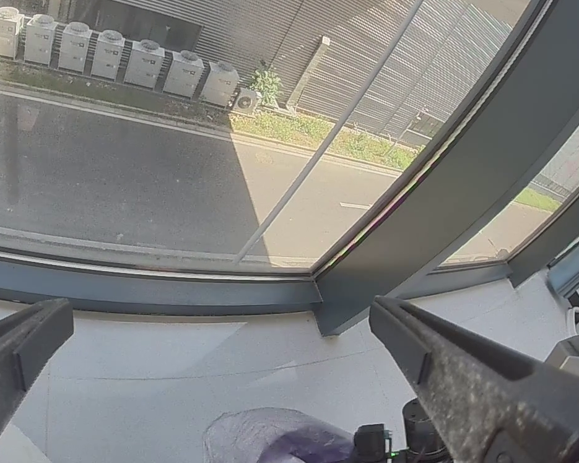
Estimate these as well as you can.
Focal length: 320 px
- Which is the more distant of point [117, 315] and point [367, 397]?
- Point [367, 397]
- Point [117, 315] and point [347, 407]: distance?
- 56.3cm
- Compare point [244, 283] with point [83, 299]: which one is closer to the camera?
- Point [83, 299]
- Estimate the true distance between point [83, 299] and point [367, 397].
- 69.5cm
